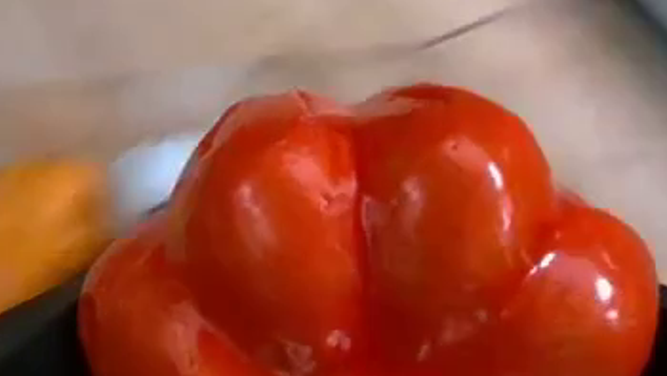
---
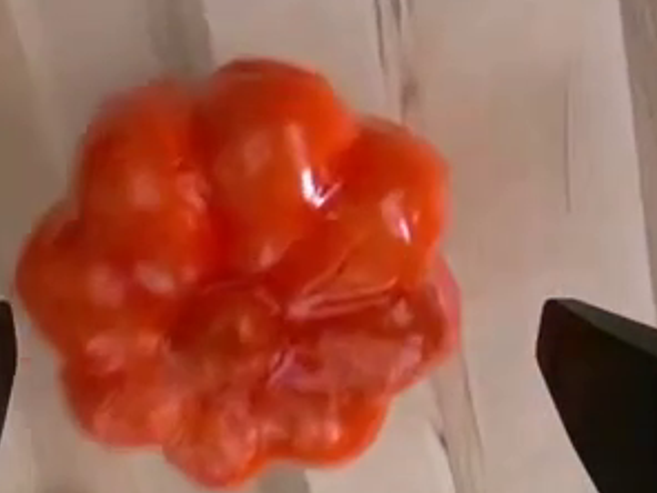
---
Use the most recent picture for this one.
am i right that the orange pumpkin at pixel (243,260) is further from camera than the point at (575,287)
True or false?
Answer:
false
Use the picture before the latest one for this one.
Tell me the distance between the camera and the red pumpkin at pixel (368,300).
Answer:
2.8 inches
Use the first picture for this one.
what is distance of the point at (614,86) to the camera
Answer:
11.8 inches
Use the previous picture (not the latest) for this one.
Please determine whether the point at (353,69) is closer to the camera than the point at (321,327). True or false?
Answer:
false
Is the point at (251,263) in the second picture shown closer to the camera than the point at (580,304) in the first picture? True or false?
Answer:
false
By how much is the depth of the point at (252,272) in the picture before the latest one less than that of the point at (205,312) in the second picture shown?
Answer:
1.9 inches
